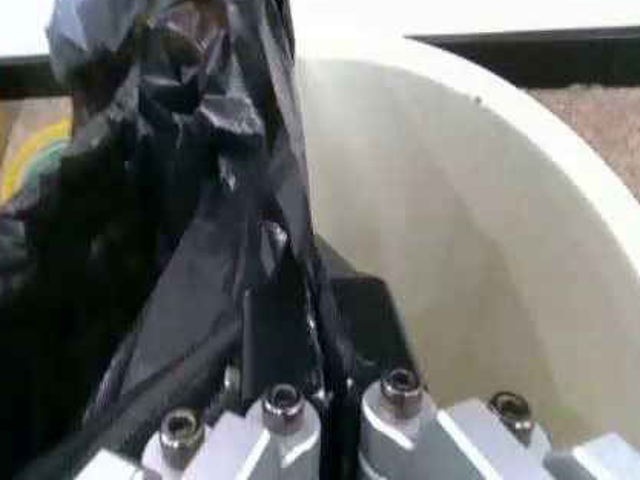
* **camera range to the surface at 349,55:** 21.3 centimetres.
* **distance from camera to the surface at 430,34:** 53.7 centimetres.
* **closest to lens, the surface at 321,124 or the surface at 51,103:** The surface at 321,124.
